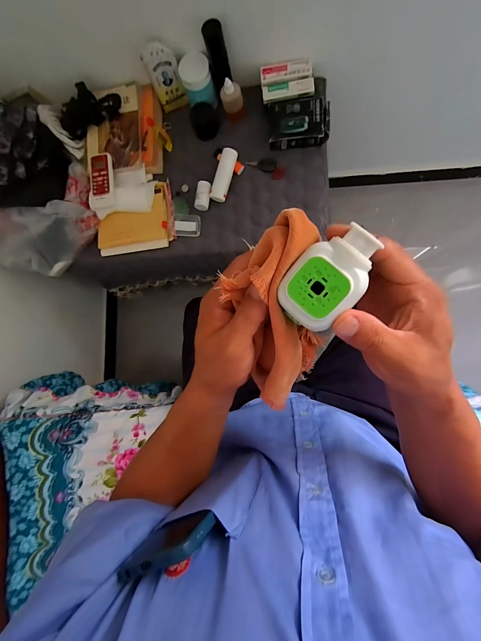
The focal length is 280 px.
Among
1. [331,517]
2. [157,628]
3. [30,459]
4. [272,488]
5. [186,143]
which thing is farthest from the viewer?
[186,143]

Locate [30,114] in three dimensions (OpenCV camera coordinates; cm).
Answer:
(-50.1, -49.1, 67.9)

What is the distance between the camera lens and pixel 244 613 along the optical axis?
0.578ft

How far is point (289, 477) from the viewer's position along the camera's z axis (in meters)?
0.280

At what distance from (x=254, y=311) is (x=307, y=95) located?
67.7 centimetres

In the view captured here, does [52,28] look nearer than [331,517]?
No

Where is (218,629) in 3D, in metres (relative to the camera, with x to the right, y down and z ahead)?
(-0.013, 0.188, 0.173)

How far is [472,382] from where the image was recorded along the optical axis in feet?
3.840

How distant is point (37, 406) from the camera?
68.9cm

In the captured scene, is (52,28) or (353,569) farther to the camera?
(52,28)

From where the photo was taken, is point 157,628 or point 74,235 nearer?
point 157,628

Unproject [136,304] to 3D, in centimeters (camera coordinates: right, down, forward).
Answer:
(-47.1, -7.0, 128.5)

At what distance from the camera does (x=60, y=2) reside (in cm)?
67.2

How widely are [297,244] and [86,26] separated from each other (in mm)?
977

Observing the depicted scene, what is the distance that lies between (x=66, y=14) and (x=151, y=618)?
1.132 metres

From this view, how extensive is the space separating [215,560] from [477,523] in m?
0.261

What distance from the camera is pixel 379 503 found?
26.9 centimetres

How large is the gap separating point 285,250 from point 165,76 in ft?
2.303

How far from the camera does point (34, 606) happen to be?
0.195 meters

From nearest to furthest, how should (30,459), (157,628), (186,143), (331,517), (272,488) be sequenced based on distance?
(157,628), (331,517), (272,488), (30,459), (186,143)

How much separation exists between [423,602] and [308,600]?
0.240 feet

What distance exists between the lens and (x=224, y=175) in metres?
0.672

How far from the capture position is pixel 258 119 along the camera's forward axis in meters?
0.686
